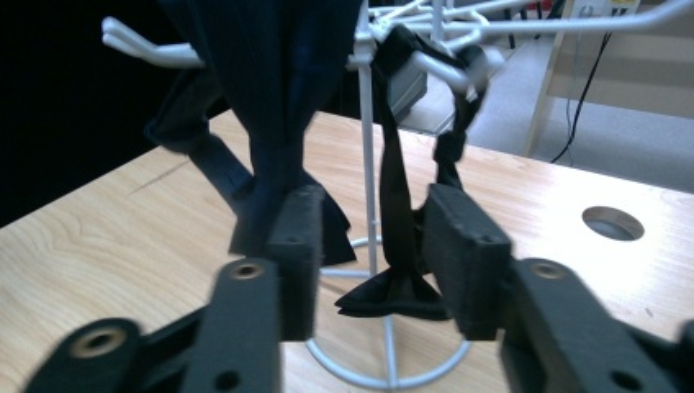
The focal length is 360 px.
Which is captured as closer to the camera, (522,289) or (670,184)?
(522,289)

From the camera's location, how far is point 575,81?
4.046 feet

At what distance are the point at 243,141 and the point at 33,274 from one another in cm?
27.2

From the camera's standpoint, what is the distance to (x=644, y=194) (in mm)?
366

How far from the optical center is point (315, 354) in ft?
0.813

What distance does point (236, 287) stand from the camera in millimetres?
64

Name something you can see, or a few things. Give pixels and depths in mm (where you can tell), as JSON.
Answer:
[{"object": "black bow tie", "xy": [390, 295]}, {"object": "dark blue cloth", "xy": [272, 90], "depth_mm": 99}]

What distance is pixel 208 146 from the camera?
0.491 ft

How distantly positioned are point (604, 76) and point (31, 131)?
162.7 cm

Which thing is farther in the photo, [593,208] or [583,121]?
[583,121]

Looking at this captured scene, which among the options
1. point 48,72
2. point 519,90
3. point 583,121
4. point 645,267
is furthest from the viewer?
point 519,90

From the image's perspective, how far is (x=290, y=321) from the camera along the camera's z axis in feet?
0.253

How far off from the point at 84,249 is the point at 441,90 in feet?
6.945

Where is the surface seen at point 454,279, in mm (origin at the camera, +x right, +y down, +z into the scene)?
(24, 19, 80)

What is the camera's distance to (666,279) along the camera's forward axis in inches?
11.13

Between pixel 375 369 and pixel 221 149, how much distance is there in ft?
0.583

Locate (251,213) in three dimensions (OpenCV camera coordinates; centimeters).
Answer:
(-3.0, 0.6, 11.2)

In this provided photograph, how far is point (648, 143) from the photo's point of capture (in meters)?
1.633
